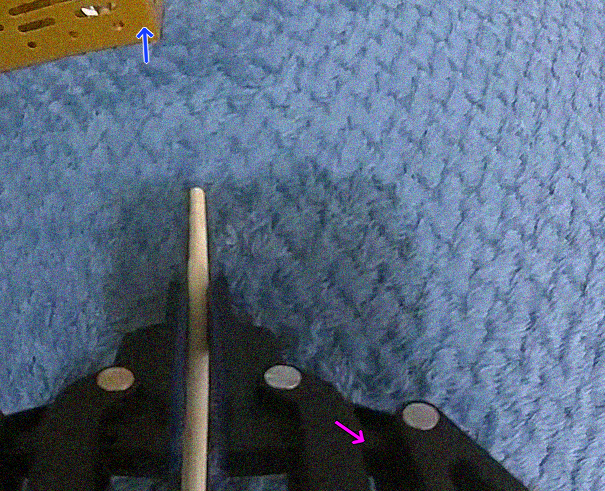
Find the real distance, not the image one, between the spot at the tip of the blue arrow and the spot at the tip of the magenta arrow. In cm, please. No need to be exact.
18 centimetres.
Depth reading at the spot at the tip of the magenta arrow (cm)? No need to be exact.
7 centimetres.
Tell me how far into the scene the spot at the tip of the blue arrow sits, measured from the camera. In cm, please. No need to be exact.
17 centimetres.
